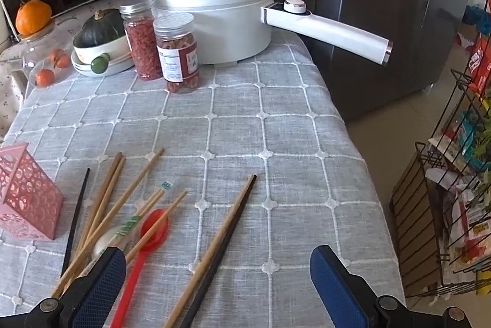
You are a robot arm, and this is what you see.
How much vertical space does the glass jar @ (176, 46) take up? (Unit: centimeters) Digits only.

11.5

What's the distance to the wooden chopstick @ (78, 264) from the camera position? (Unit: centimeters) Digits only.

23.8

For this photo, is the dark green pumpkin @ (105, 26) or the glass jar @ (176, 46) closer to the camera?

glass jar

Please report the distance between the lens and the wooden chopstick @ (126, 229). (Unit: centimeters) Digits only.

25.8

